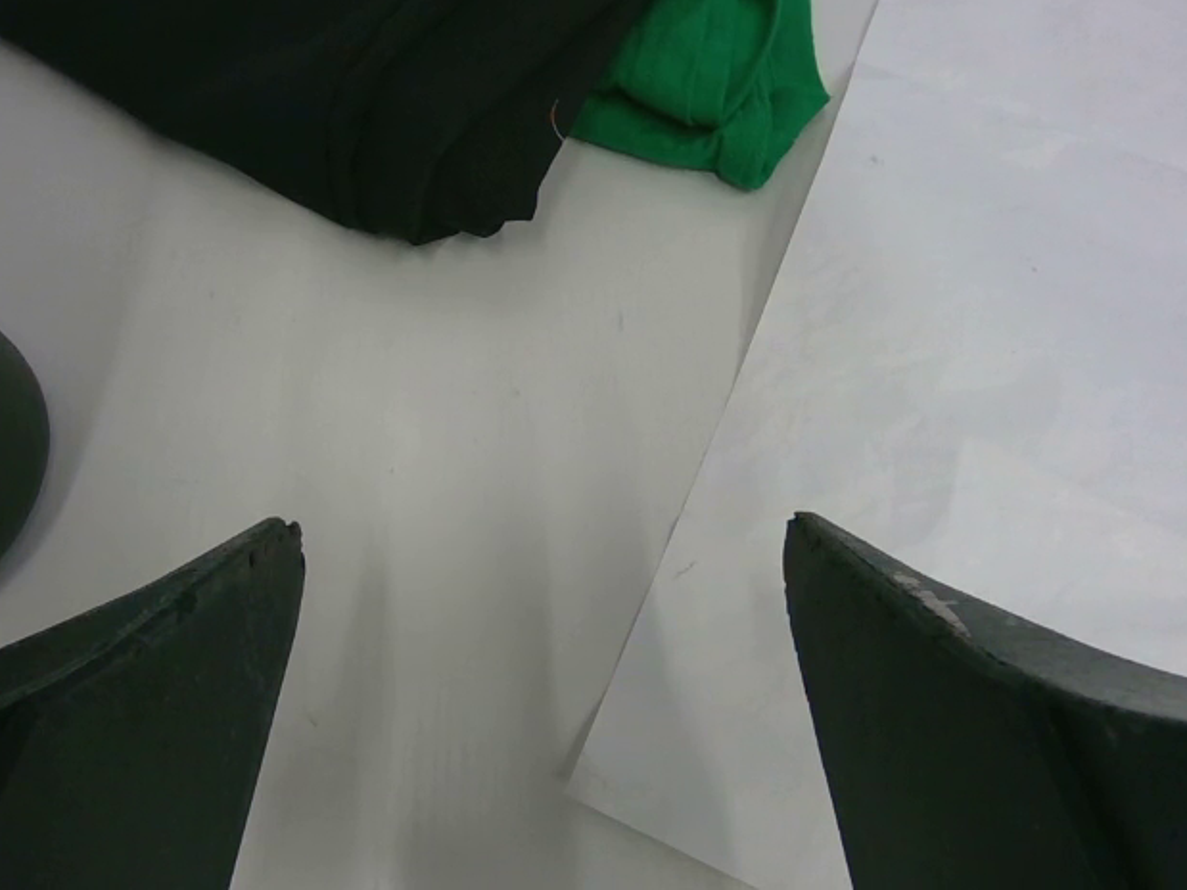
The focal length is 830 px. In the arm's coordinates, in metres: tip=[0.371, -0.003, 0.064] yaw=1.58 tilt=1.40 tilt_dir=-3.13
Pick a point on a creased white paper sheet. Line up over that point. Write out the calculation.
Creased white paper sheet: at (1044, 392)
Spot straight below the gripper: (540, 618)
Error right in the image ≈ 0.138 m
Error up in the image ≈ 0.063 m
Image right, in the arm's axes = (cos(yaw), sin(yaw)) = (cos(1.58), sin(1.58)) = (-0.009, 1.000)
Image up, in the arm's axes = (-sin(yaw), cos(yaw)) = (-1.000, -0.009)
Move = error right × image right + error up × image up = 0.138 × (-0.009, 1.000) + 0.063 × (-1.000, -0.009) = (-0.064, 0.137) m
New position = tip + move = (0.371, -0.003) + (-0.064, 0.137) = (0.307, 0.134) m
Distance to move = √((-0.064)² + 0.137²) = 0.151 m
Lined up already (within 0.02 m)? 0.151 ≥ 0.02, so no
